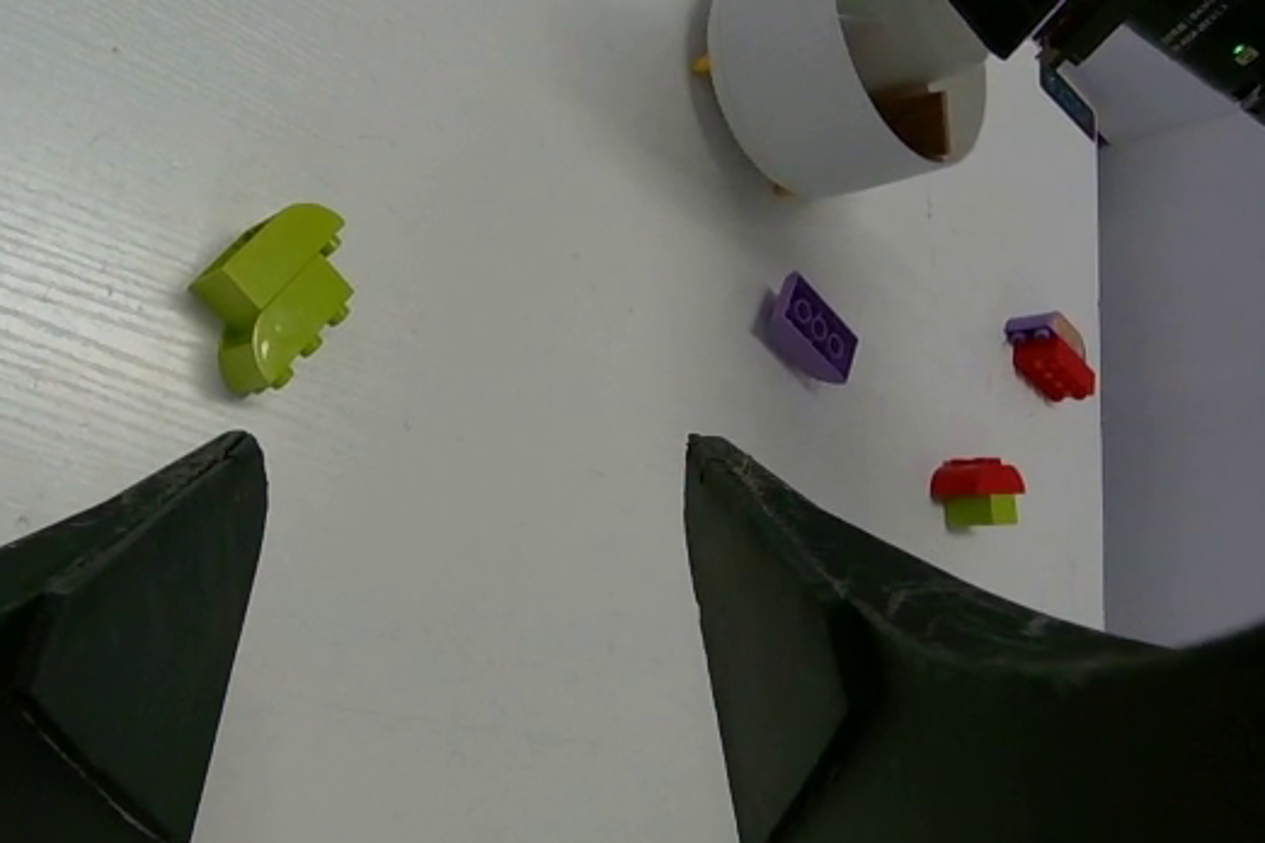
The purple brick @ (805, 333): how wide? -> 3.9 cm
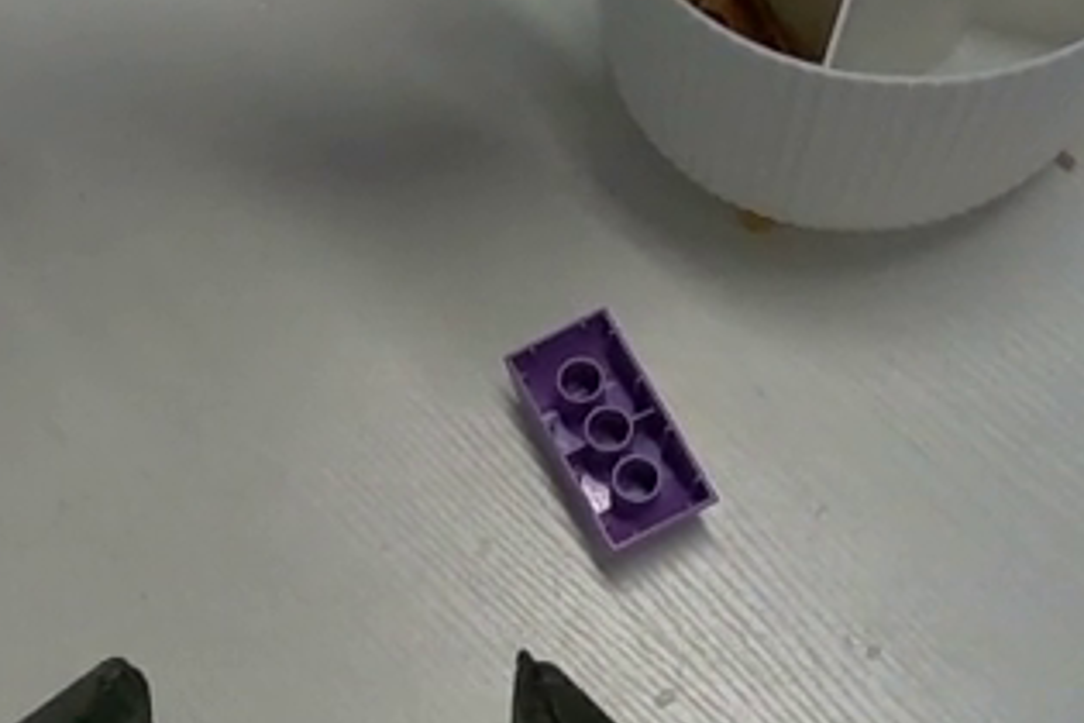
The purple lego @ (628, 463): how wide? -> 3.3 cm
